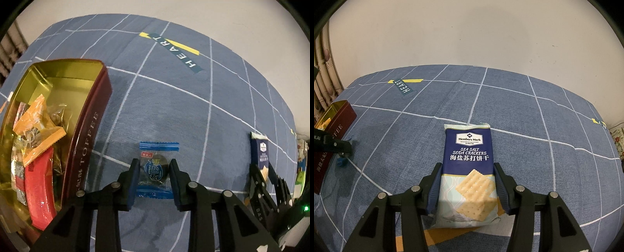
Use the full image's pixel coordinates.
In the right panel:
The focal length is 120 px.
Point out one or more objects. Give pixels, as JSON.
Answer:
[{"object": "candy", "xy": [341, 162]}, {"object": "tin", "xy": [341, 120]}]

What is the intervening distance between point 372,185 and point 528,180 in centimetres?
18.9

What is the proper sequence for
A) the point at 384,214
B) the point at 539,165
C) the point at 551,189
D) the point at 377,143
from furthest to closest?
the point at 377,143 > the point at 539,165 > the point at 551,189 > the point at 384,214

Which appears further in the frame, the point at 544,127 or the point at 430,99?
the point at 430,99

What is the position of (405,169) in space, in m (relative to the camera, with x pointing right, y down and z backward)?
(-0.072, 0.042, -0.123)

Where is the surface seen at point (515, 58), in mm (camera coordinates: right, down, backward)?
(141, -219, -275)

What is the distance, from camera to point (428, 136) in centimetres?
15.5

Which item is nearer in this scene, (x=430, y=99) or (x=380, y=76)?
(x=430, y=99)

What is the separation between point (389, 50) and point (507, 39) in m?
0.452

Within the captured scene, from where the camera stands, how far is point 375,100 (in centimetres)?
22.8

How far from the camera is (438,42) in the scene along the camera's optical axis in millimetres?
289

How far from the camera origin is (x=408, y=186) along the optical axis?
0.110m

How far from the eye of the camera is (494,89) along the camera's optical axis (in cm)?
23.3

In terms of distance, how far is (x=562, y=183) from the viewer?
0.343ft

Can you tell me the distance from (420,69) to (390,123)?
25.6cm

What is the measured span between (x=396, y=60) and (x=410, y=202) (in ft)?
1.718

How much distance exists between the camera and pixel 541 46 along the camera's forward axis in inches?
8.51

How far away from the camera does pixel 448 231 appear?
0.082 metres
